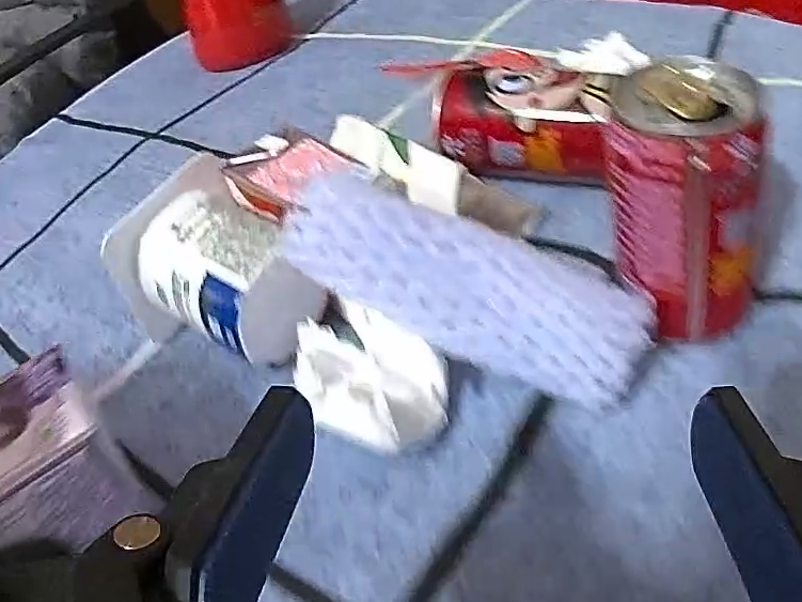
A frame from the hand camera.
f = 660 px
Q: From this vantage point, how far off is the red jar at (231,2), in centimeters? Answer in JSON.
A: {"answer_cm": 45.1}
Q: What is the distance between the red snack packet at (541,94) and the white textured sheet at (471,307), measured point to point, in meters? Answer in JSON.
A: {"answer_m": 0.121}
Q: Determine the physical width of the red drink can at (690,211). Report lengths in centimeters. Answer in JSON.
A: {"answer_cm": 4.6}
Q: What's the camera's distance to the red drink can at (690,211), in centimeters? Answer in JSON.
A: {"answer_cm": 18.6}
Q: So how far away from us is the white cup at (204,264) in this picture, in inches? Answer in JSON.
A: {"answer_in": 8.3}
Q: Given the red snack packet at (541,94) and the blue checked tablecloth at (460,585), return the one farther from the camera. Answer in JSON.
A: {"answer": "red snack packet"}
